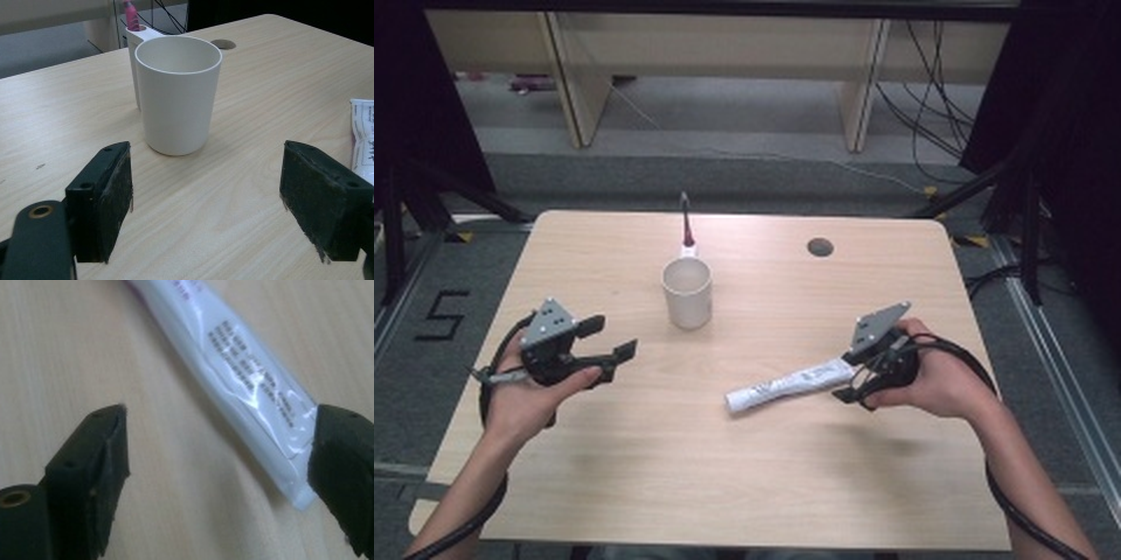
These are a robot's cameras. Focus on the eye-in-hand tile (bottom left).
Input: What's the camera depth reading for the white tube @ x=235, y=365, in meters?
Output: 0.151
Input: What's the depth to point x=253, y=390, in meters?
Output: 0.150
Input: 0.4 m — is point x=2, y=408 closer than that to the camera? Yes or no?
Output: Yes
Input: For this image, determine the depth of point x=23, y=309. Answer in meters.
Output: 0.174
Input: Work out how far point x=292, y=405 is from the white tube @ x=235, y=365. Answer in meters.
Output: 0.030
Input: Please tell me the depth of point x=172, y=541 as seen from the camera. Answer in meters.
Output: 0.153
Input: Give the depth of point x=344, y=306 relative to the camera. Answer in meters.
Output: 0.187
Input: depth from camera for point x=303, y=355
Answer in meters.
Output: 0.178
